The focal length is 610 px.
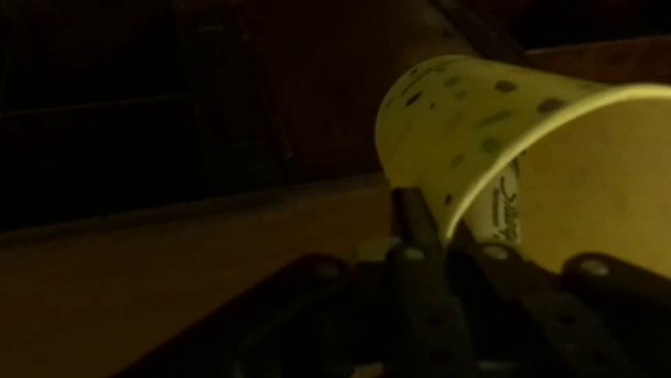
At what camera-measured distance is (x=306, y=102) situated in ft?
1.294

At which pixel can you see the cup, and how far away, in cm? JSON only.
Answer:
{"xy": [609, 177], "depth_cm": 19.8}

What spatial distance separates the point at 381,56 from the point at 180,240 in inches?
8.52

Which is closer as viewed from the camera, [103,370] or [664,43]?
[103,370]

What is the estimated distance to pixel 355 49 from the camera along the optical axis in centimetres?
45.1

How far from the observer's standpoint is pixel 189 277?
322mm

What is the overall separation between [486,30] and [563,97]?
35.0cm

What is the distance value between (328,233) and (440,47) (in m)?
0.195

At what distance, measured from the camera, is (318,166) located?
34.3 centimetres

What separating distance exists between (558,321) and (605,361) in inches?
0.43

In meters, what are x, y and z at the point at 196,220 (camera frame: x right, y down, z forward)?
(-0.069, 0.015, 0.299)

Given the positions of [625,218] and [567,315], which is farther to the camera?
[625,218]

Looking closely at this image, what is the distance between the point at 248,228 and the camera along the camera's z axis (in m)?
0.312

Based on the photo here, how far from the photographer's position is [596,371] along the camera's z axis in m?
0.088

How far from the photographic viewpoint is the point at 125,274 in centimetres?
30.8

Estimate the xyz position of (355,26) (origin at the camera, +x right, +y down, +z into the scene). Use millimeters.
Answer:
(16, -130, 479)

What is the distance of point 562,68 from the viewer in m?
0.452

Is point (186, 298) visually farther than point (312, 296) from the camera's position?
Yes
